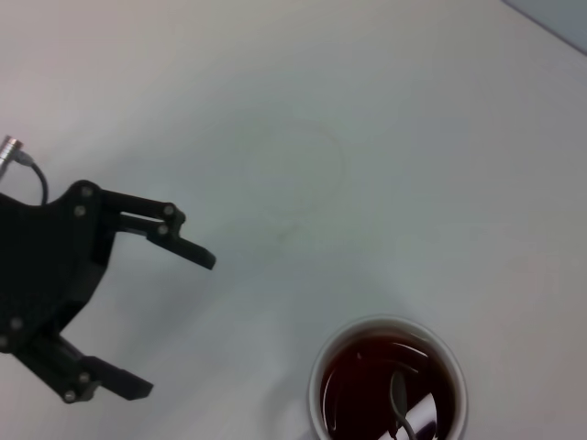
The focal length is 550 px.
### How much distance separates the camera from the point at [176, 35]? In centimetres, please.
51.9 cm

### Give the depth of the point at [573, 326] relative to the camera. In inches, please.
14.5 in

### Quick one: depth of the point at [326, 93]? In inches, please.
18.5 in

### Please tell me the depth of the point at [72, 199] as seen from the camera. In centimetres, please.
27.7 cm

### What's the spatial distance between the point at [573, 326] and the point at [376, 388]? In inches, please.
5.4 in

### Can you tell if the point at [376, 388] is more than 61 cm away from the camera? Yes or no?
No

